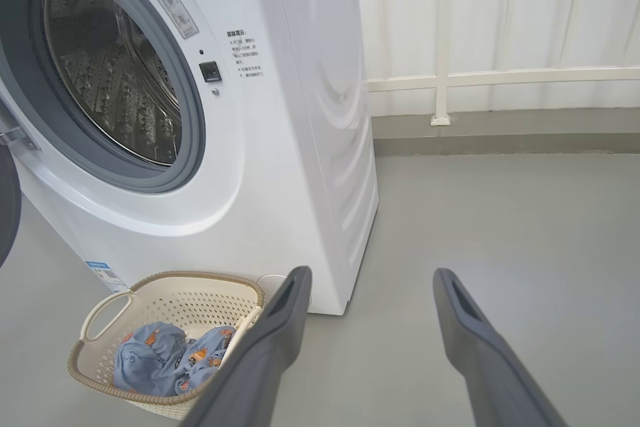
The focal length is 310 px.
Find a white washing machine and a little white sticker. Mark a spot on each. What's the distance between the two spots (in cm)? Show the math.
White washing machine: at (233, 127), depth ≈ 39.5 cm
Little white sticker: at (110, 278), depth ≈ 66.5 cm
Difference across the image ≈ 45.3 cm
Depth difference = 66.5 − 39.5 = 27.0 cm
Total distance = √(difference across the image² + depth difference²) = √(45.3² + 27.0²) = 52.7 cm
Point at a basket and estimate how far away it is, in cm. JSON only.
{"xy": [199, 300], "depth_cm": 59.4}
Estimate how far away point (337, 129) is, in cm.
51.3
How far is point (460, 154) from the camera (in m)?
1.082
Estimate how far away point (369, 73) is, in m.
1.111
